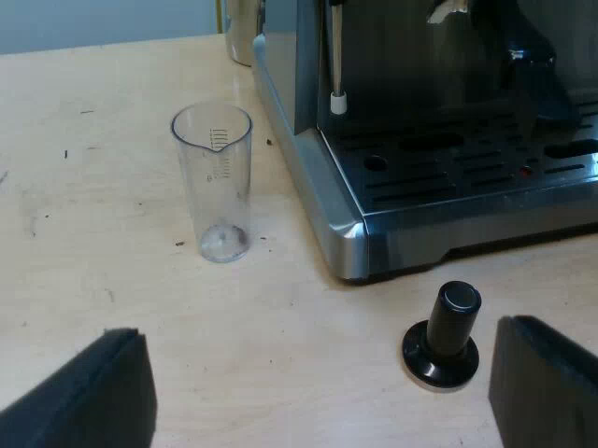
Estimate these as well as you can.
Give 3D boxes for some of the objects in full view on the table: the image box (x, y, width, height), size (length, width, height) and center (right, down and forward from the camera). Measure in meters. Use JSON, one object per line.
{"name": "black coffee tamper", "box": [403, 281, 78, 107], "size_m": [0.047, 0.037, 0.069], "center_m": [0.090, 0.068, 0.346]}

